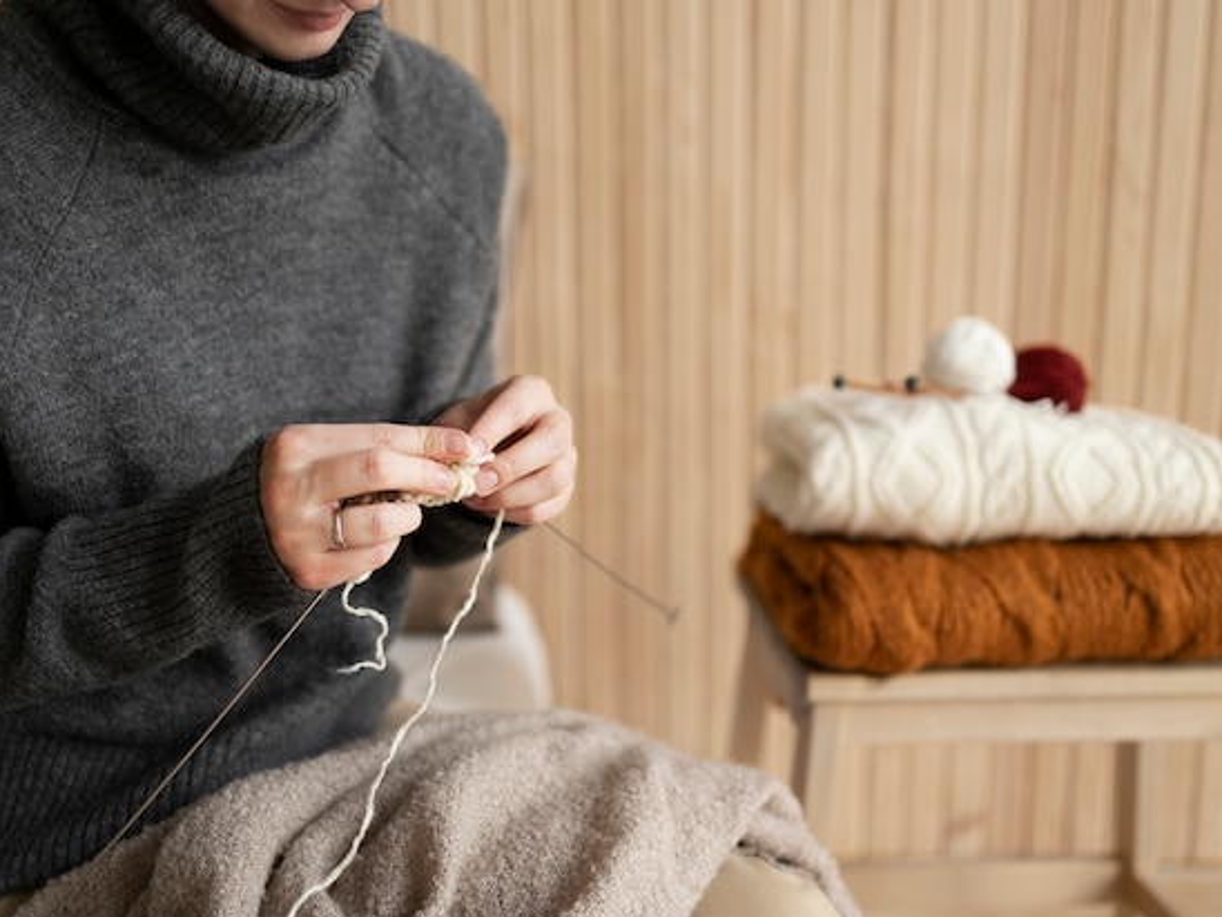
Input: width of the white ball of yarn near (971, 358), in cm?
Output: approximately 6.6 cm
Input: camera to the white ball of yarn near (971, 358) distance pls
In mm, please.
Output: approximately 1445 mm
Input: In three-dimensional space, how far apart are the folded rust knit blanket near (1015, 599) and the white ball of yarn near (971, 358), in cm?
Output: approximately 18.9 cm
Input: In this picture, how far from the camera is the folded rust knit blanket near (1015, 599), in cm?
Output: approximately 136.7 cm
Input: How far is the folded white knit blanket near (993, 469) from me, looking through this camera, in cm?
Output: approximately 138.1 cm
